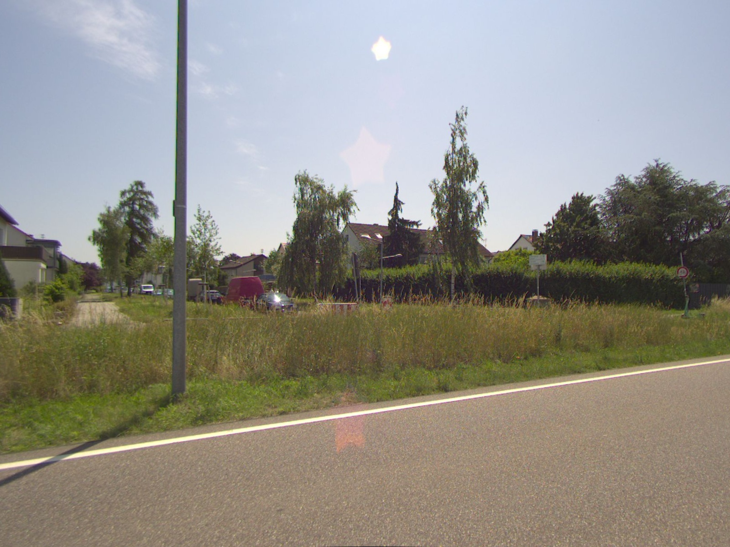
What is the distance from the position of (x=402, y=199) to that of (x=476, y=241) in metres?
23.1

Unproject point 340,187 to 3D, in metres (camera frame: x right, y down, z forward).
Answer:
(-2.24, -7.70, 41.84)

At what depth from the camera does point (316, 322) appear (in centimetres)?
785

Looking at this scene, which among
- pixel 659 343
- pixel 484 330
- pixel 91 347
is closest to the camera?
pixel 91 347

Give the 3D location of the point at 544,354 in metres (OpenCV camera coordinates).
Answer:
(3.54, 1.53, 8.76)

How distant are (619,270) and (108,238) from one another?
50747mm

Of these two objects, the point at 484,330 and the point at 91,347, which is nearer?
the point at 91,347

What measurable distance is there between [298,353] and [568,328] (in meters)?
6.58

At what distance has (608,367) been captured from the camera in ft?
26.0

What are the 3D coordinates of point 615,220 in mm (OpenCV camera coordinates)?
(23358, -4763, 41443)

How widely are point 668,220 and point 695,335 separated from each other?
1187 inches

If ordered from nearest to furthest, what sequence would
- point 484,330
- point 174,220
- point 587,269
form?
point 174,220, point 484,330, point 587,269

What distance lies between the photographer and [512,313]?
9.35 m

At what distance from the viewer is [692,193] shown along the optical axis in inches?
1473

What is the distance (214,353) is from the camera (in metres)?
6.72

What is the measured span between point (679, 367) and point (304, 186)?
37485mm

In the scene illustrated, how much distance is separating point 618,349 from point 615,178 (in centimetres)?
3863

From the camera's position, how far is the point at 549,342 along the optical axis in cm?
947

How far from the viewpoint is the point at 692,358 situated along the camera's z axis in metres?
8.80

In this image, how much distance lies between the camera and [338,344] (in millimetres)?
7429

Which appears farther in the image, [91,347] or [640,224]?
[640,224]

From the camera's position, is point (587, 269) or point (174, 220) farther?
point (587, 269)

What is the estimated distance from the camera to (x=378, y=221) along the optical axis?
60715mm
